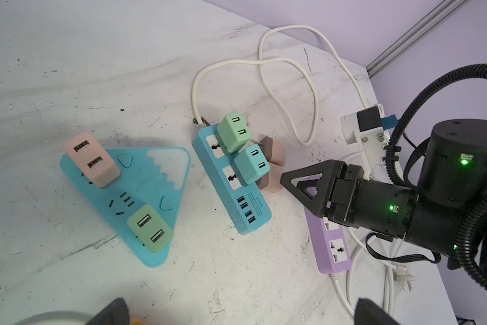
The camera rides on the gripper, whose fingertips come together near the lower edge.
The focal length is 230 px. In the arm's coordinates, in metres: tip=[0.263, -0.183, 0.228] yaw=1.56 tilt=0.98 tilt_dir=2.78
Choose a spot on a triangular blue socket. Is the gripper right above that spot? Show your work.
Triangular blue socket: pixel (144, 180)
Where the gripper would land: (160, 302)
Gap right in the picture ≈ -0.041 m
Gap up in the picture ≈ 0.121 m
Picture right, in the arm's axes = (cos(yaw), sin(yaw)) = (cos(1.56), sin(1.56)) = (0.011, 1.000)
Picture up, in the arm's axes = (-sin(yaw), cos(yaw)) = (-1.000, 0.011)
Move = gap right * picture right + gap up * picture up = -0.041 * (0.011, 1.000) + 0.121 * (-1.000, 0.011) = (-0.121, -0.040) m
Target = tip + move = (0.263, -0.183) + (-0.121, -0.040) = (0.142, -0.223) m
Length of the move = sqrt((-0.121)^2 + (-0.040)^2) = 0.127 m
Lined up (within 0.02 m)? 0.127 >= 0.02, so no
